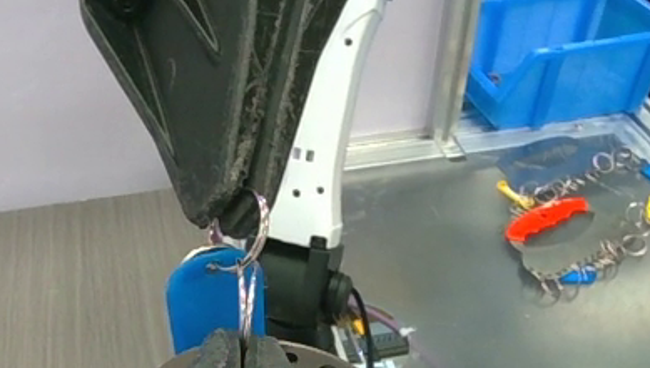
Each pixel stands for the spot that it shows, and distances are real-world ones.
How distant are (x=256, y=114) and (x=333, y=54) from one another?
389 mm

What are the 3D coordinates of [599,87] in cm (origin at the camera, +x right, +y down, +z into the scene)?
(33.4, -11.5, 94.3)

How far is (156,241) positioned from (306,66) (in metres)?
0.64

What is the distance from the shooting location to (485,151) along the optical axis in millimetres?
915

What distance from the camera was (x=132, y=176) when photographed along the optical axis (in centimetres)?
85.5

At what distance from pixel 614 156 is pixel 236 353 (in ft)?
2.83

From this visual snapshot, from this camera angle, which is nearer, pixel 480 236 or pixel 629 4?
pixel 480 236

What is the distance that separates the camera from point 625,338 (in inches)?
26.94

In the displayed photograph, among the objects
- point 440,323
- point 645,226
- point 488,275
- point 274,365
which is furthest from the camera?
point 645,226

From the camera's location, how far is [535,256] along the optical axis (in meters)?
0.76

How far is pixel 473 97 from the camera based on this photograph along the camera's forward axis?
3.145 ft

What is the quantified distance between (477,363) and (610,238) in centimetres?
23.4

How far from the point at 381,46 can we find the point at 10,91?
41.2cm

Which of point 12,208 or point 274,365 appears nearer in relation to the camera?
point 274,365

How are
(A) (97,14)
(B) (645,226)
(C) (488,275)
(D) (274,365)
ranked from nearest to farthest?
(D) (274,365), (A) (97,14), (C) (488,275), (B) (645,226)

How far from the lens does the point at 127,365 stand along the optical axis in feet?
2.09

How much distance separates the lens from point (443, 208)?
2.709ft

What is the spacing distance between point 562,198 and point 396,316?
0.843 feet

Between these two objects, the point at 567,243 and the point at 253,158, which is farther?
the point at 567,243

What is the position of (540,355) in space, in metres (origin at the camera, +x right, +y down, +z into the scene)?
(0.194, 0.157, 0.665)

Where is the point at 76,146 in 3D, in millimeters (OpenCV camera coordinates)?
(-286, -43, 811)

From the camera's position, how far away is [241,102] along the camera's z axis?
0.15 meters

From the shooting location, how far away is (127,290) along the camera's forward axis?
2.333ft
